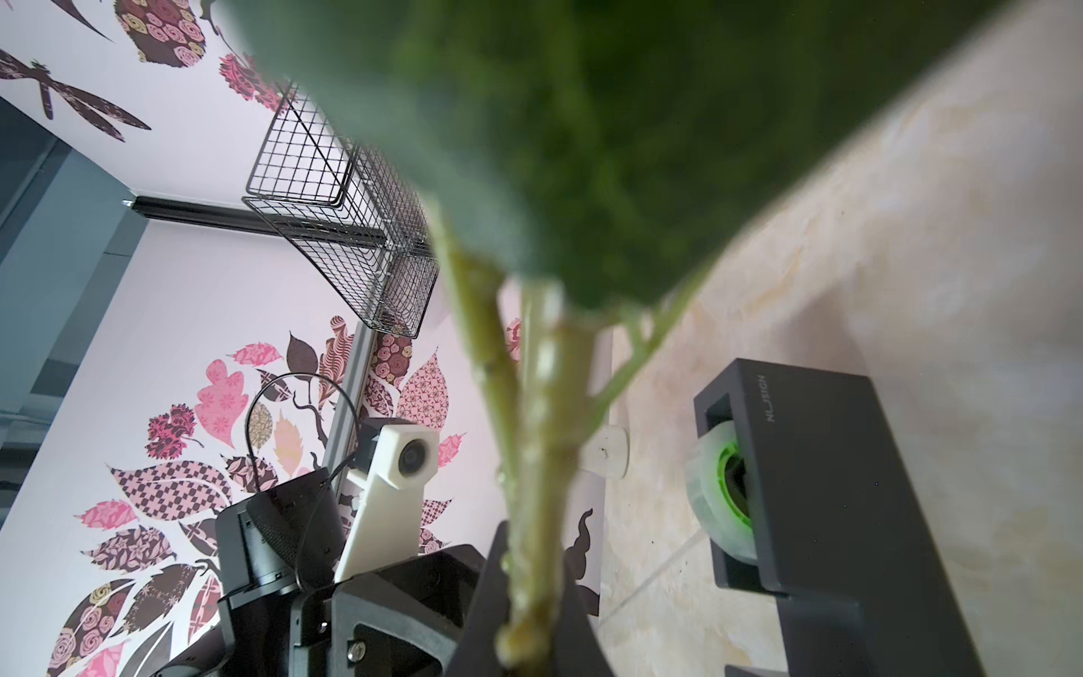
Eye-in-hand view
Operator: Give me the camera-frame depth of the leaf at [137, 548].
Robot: 23.3 in
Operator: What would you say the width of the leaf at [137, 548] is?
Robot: 2.4 in
